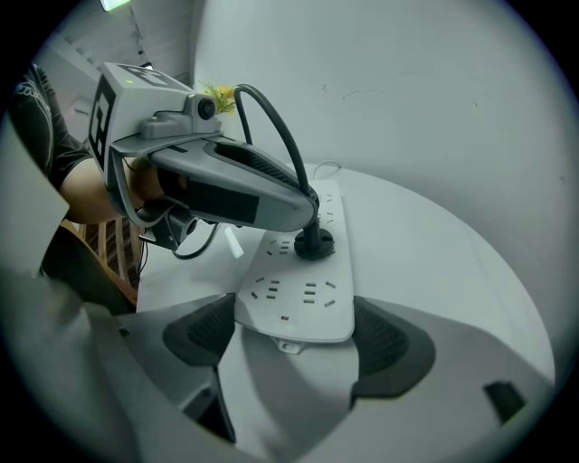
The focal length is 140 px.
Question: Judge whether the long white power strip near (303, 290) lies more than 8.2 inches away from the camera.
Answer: No.

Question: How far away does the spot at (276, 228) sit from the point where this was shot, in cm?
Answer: About 10.1 centimetres.

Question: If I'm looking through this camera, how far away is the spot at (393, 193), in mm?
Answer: About 215 millimetres.

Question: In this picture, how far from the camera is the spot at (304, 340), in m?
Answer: About 0.073 metres.

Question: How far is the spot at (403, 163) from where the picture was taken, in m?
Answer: About 0.217 metres.

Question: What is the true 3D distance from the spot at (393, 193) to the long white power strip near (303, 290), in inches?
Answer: About 9.8 inches.

